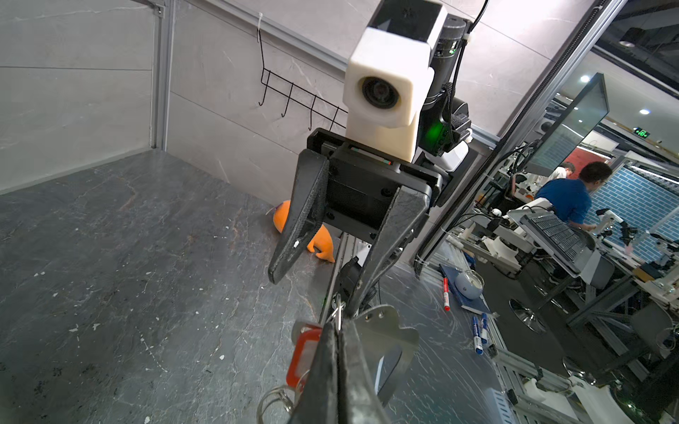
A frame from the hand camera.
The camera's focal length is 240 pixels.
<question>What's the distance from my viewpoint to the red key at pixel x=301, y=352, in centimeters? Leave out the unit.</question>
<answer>10.7</answer>
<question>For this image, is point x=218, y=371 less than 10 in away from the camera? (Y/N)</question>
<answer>N</answer>
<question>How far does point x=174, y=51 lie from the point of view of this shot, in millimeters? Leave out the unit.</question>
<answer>737</answer>
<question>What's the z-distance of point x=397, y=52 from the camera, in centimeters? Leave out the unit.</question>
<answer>10.2</answer>
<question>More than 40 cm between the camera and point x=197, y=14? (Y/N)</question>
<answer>Y</answer>
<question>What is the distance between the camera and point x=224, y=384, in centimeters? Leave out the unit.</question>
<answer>39.7</answer>
